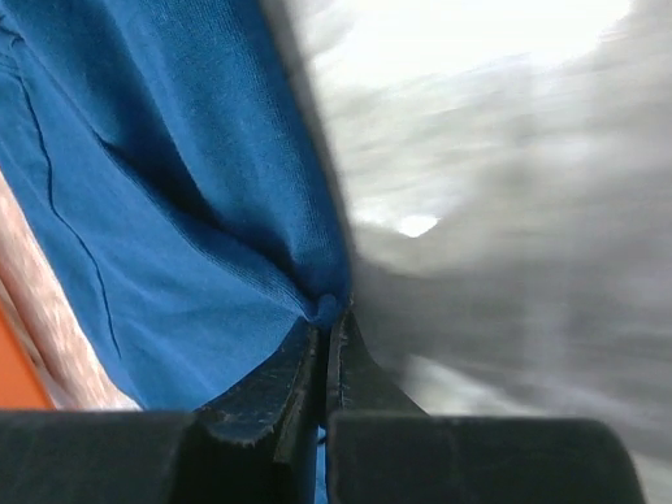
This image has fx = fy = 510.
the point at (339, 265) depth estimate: 133 millimetres
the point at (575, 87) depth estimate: 82 millimetres
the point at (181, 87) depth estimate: 131 millimetres
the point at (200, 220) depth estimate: 162 millimetres
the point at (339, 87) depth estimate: 115 millimetres
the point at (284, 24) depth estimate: 118 millimetres
